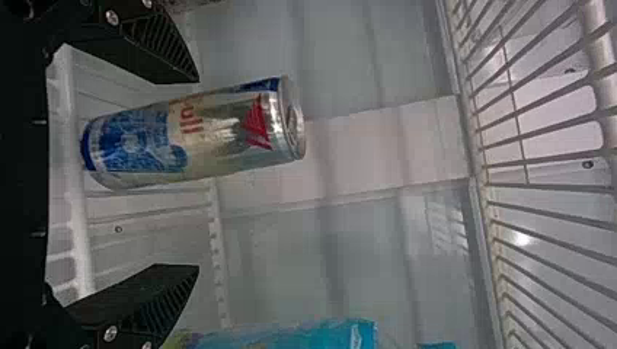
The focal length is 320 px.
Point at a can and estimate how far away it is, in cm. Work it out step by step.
Location: (226, 131)
Endpoints: (184, 98), (201, 177)
Apparent size = sqrt((201 - 184)**2 + (177 - 98)**2) = 81 px
Real size ~ 4.8 cm
Distance = focal length * real size / apparent size = 320 * 4.8 / 81 = 19.0 cm
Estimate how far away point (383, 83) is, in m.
0.341
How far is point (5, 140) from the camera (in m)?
0.071
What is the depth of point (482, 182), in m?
0.294
